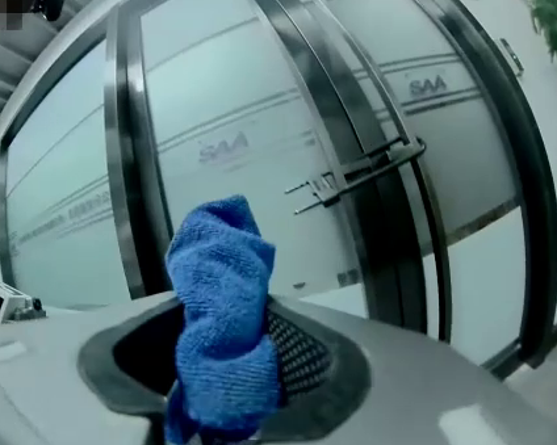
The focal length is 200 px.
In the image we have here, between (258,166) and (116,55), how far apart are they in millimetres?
980

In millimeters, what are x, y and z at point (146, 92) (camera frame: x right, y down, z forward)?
(-577, -598, 657)

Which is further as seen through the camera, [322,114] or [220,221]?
[322,114]

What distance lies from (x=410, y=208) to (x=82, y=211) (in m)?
1.399

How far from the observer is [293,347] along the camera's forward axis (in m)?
0.087

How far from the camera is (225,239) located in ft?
0.325

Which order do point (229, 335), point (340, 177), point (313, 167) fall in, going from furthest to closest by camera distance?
point (313, 167) → point (340, 177) → point (229, 335)

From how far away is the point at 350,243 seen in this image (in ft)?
2.071

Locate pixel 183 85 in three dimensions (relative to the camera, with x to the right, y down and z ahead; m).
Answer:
(-0.375, -0.578, 0.652)

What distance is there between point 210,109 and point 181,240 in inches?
28.79

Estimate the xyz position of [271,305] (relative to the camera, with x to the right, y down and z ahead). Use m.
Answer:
(-0.003, 0.043, 0.101)

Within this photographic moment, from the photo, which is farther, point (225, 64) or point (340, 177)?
point (225, 64)

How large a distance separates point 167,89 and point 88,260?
0.920 m

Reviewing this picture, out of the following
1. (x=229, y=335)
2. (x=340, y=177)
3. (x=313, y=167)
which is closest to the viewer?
(x=229, y=335)

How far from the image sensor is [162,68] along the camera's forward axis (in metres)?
0.655

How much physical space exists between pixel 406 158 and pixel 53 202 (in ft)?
5.583

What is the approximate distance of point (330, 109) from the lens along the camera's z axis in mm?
602

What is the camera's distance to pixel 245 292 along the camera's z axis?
0.096m

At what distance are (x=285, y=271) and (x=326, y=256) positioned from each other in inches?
5.22

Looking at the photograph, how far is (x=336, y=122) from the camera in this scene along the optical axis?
0.602 m

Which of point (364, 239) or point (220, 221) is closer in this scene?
point (220, 221)

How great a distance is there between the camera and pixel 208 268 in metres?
0.093

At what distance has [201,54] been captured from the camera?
64.8 cm
